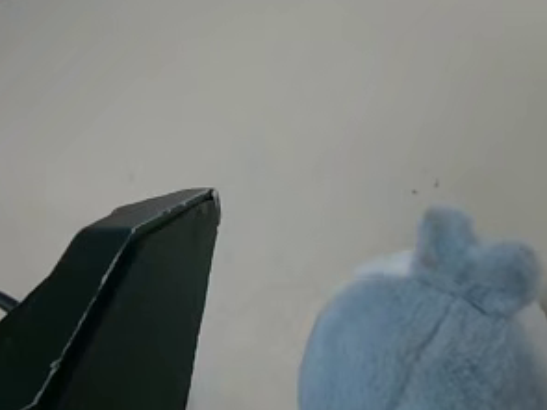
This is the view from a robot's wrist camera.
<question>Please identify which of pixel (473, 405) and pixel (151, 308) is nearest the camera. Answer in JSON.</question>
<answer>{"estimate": "pixel (151, 308)"}</answer>
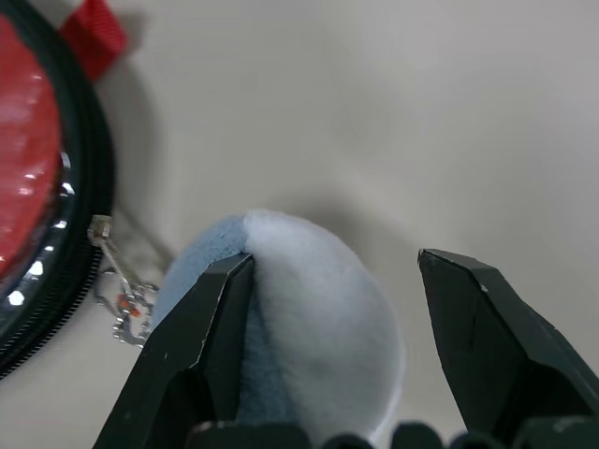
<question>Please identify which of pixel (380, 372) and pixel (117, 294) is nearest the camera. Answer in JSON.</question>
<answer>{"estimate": "pixel (380, 372)"}</answer>
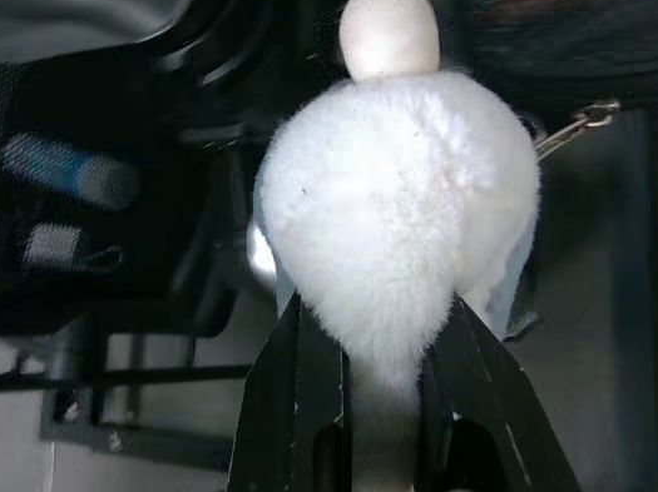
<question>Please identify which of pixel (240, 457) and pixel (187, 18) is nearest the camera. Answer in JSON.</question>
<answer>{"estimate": "pixel (240, 457)"}</answer>
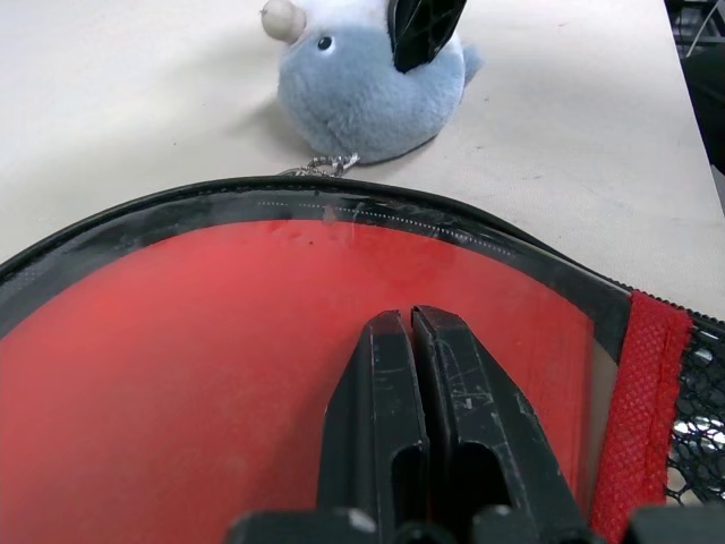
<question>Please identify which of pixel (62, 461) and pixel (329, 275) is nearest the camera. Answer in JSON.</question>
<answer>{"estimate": "pixel (62, 461)"}</answer>
